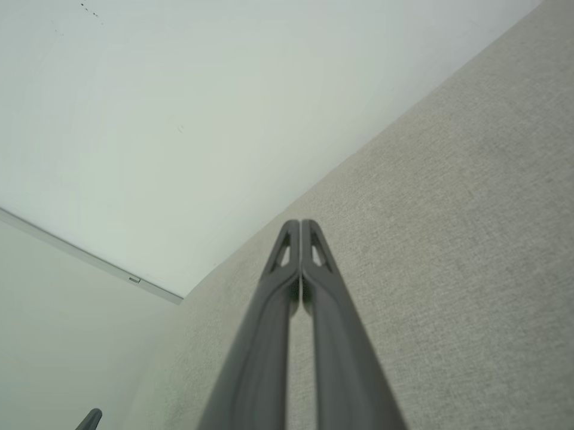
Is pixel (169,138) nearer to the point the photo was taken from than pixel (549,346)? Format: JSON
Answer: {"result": false}
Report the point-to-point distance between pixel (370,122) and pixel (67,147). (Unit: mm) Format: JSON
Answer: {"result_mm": 762}
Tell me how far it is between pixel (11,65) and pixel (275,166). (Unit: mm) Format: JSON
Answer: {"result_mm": 637}
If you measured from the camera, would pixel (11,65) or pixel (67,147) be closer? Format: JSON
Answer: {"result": "pixel (11,65)"}
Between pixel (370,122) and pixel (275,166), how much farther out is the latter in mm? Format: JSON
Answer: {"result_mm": 96}
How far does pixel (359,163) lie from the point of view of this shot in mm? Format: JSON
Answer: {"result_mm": 414}
